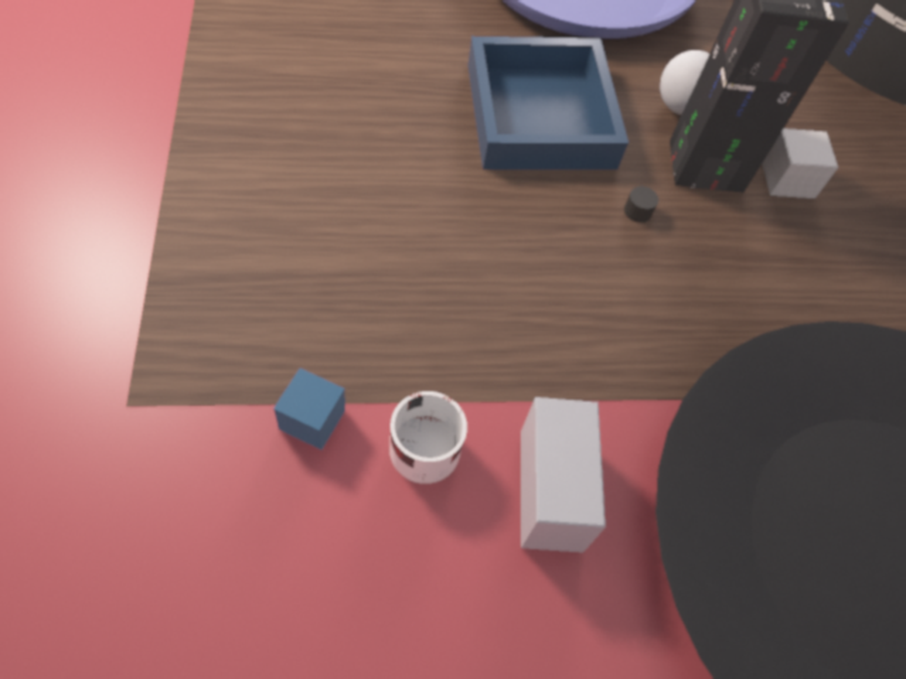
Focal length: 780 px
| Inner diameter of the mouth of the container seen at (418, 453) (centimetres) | 3.4 cm |
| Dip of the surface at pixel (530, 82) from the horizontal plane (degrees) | 0° |
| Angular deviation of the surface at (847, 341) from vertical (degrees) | 73° |
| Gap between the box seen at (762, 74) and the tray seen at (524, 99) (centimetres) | 3.7 cm |
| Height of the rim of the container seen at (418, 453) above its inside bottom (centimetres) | 2.5 cm |
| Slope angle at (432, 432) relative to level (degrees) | 0° |
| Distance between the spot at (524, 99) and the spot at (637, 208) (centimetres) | 12.0 cm |
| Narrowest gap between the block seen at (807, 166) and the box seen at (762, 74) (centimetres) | 1.7 cm |
